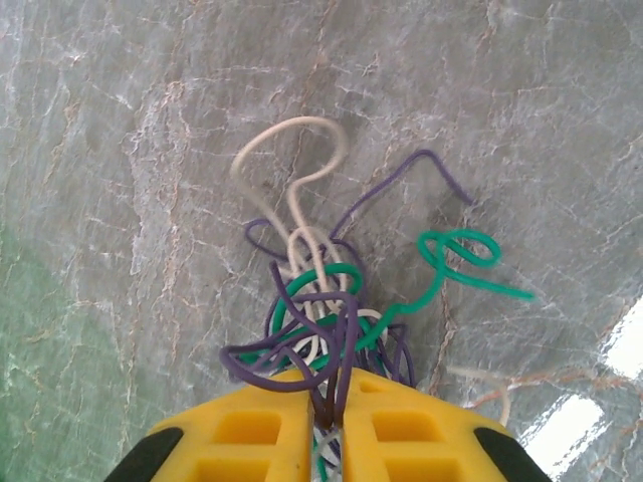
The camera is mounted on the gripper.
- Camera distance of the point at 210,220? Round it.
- 18 cm
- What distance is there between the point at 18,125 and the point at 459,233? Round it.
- 24 cm
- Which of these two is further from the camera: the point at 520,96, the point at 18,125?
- the point at 18,125
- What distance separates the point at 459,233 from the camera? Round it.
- 14 cm
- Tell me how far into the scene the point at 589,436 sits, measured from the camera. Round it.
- 13 cm
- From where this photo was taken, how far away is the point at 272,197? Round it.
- 17 cm
